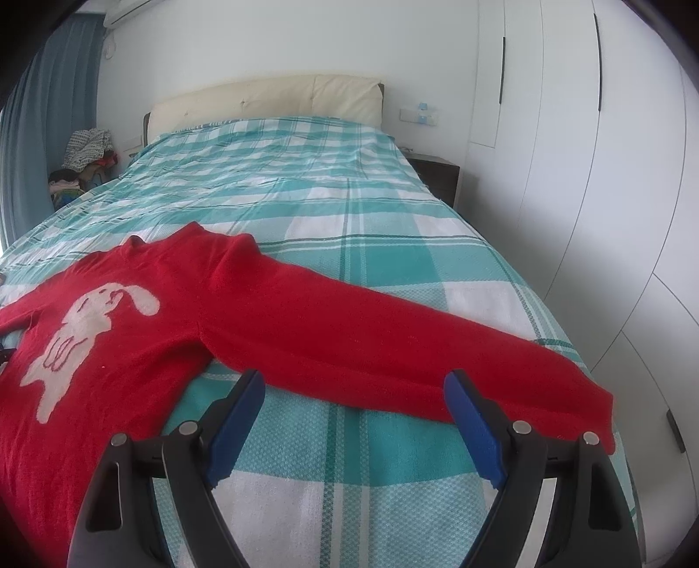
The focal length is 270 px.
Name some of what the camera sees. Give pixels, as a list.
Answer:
- cuff (605, 420)
- rabbit (82, 327)

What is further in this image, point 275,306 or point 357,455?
point 275,306

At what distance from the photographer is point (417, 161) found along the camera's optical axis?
1335 millimetres

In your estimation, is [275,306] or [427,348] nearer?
[427,348]

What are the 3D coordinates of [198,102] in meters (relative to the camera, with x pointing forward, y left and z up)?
(1.172, 1.004, 1.280)

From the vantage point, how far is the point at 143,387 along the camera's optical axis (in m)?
0.151

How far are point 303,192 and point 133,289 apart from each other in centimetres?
36.9

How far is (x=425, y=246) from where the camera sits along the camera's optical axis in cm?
30.2

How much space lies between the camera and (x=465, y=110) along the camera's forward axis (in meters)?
1.403

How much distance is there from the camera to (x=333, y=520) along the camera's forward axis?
10.6 cm

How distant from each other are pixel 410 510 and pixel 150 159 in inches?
73.36

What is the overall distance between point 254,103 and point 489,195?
150.7cm

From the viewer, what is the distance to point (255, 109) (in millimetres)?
1218

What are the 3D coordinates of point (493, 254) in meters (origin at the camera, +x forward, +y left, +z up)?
(0.285, -0.165, 0.054)

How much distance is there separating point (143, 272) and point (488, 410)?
372mm

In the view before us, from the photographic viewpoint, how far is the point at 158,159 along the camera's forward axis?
1.097m

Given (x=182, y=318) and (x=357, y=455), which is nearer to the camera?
(x=357, y=455)

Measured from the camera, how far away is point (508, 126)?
105.2 centimetres
